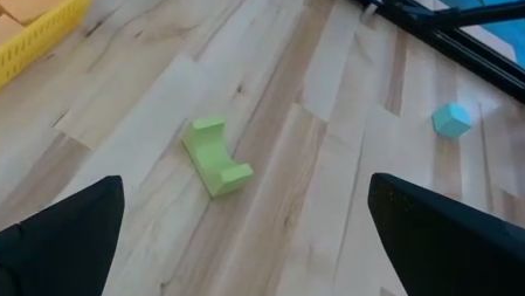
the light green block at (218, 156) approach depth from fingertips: 20.1 centimeters
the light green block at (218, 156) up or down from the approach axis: down
